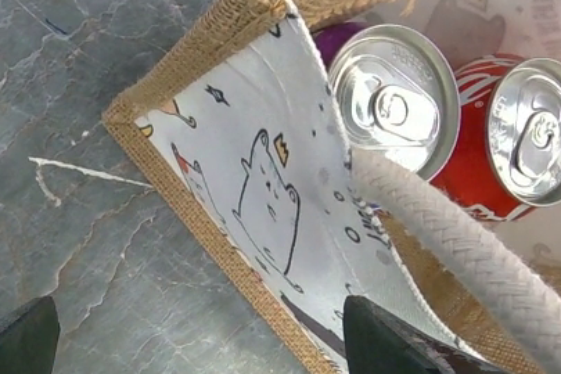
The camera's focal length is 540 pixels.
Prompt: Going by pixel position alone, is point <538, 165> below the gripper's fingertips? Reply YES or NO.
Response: NO.

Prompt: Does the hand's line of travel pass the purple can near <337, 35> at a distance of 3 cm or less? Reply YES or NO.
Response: NO.

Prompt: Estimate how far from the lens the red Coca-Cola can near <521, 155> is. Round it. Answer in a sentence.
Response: The red Coca-Cola can near <521, 155> sits about 19 cm away.

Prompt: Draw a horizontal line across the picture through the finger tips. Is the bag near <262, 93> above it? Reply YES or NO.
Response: YES.

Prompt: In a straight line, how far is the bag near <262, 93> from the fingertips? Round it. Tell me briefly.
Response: Around 6 cm, I'd say.

